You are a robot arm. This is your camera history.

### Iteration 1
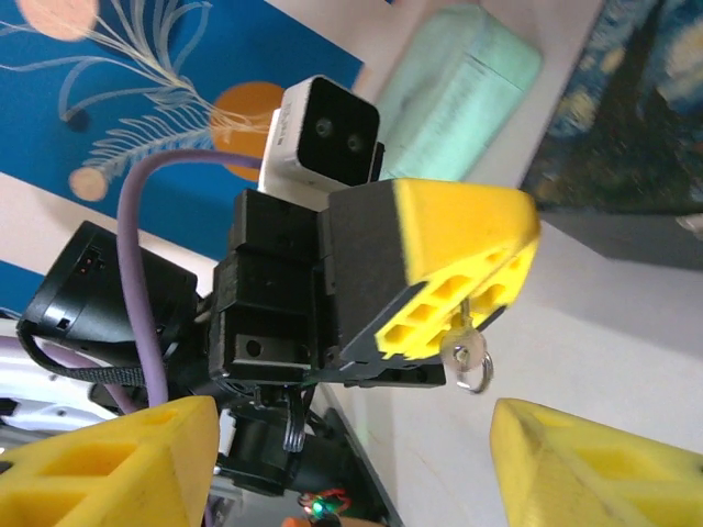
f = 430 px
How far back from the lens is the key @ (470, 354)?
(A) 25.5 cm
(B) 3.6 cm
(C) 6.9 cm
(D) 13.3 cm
D

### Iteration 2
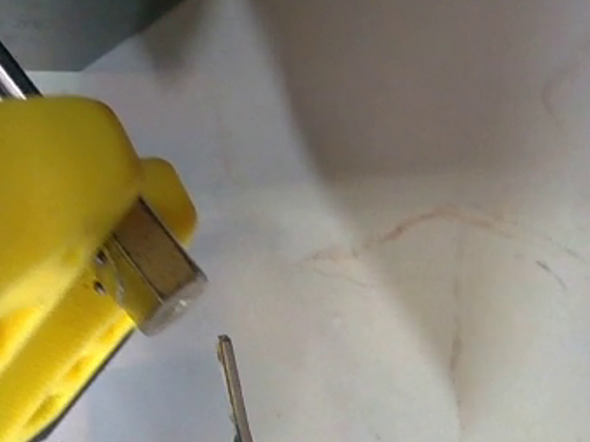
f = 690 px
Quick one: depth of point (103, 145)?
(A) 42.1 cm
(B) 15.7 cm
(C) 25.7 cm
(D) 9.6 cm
D
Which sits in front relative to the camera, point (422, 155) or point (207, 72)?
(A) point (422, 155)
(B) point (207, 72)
A
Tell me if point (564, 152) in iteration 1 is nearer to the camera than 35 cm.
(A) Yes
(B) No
A
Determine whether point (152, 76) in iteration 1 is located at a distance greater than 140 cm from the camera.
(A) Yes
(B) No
B
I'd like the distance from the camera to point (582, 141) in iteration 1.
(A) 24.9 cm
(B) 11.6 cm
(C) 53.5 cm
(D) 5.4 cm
A
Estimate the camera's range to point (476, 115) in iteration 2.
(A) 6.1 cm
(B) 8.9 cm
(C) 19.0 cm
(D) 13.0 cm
B
